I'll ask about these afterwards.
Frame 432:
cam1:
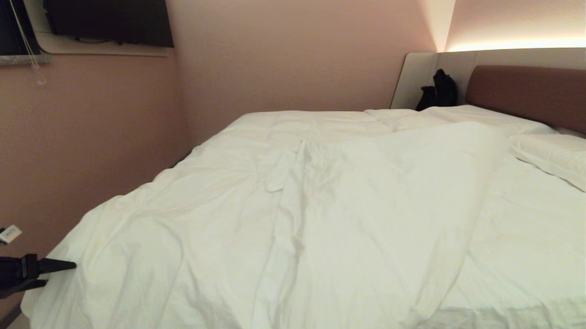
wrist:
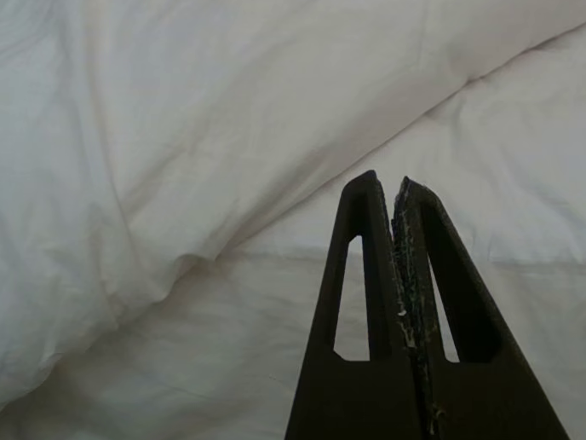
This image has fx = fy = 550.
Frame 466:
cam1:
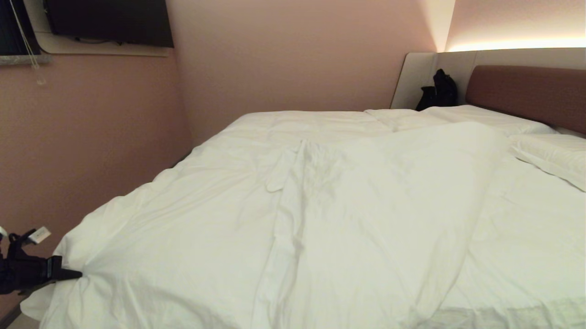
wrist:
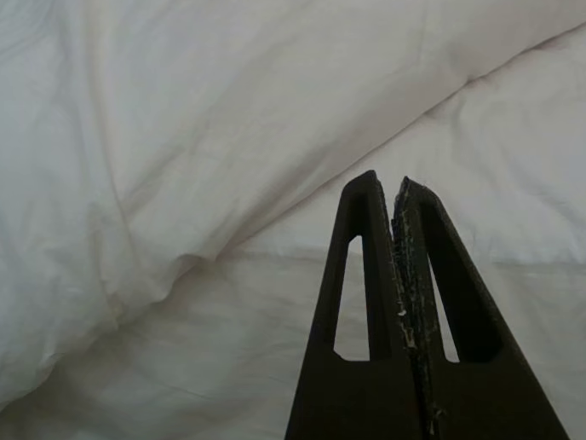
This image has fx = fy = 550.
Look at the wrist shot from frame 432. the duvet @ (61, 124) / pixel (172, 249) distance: 96mm.
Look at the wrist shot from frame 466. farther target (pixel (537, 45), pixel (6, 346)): Pixel (537, 45).
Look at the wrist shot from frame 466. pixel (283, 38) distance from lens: 360mm.
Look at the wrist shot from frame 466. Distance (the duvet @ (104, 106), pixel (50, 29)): 82mm.
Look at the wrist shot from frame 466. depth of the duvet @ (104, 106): 337mm.
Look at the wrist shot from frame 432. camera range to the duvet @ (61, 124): 331mm.
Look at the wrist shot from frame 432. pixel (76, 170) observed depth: 321mm.
